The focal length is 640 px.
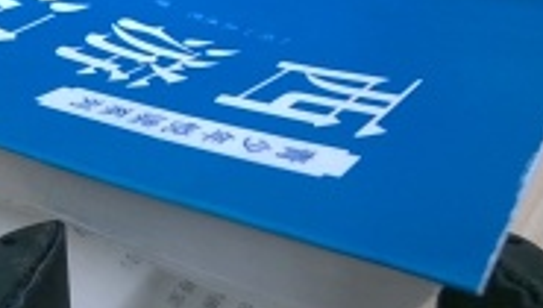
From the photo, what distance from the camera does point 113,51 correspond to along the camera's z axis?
0.099 m

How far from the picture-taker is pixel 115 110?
0.280 feet

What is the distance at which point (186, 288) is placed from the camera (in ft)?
0.497

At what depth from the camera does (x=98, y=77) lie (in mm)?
92

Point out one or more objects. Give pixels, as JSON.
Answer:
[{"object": "book", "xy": [159, 33]}]

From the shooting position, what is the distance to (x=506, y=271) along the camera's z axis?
0.082 m
